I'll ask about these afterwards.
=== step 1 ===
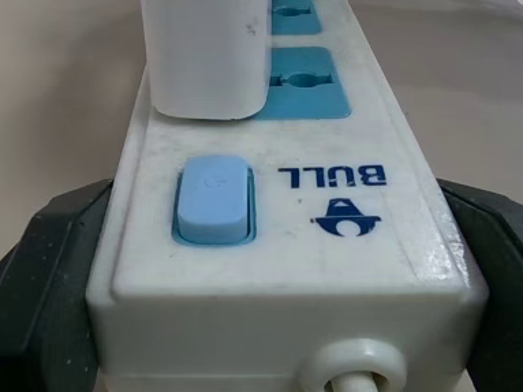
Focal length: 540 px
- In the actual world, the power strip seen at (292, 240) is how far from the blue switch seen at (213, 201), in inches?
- 0.5 inches
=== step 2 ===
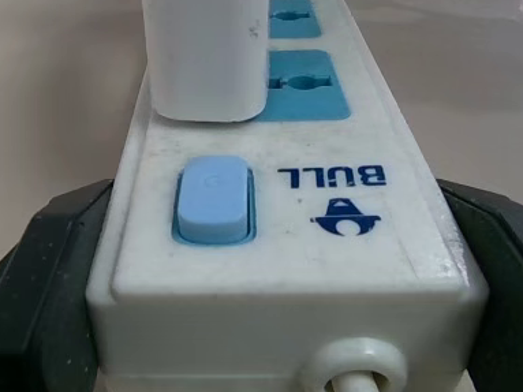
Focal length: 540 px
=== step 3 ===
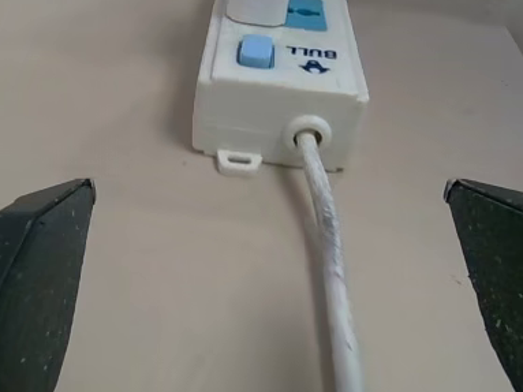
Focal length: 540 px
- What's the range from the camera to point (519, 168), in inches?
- 9.0 inches
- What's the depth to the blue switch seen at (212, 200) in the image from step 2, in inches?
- 3.3 inches
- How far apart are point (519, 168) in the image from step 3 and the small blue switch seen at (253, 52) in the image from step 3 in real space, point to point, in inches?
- 4.8 inches
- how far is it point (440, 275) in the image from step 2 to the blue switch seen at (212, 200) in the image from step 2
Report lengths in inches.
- 1.4 inches
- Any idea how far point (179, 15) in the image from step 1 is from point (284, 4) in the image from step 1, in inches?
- 3.1 inches
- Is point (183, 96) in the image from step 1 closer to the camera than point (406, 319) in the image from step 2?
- No
